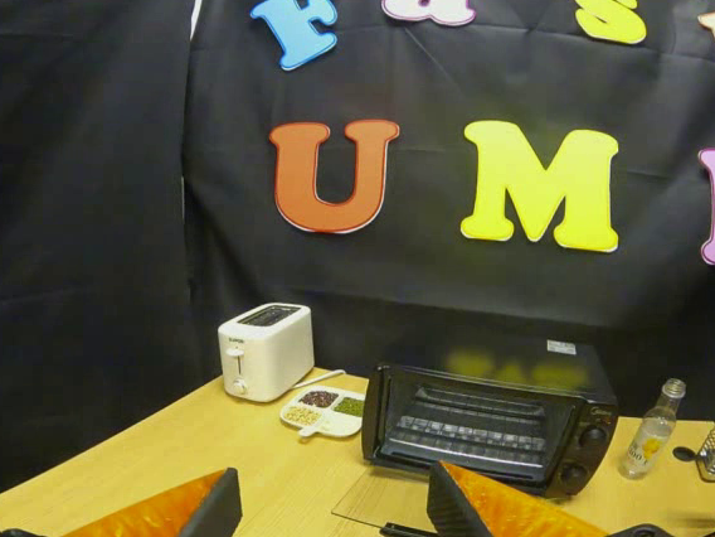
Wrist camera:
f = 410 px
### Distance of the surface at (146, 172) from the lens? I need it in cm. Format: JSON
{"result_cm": 79}

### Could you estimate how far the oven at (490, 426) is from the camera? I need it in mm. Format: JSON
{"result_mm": 540}

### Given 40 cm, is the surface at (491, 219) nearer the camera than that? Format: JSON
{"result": false}

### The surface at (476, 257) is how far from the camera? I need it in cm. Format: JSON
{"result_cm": 80}

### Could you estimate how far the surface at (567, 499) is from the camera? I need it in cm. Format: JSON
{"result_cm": 41}

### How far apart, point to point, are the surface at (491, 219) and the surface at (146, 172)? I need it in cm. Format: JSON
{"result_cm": 76}

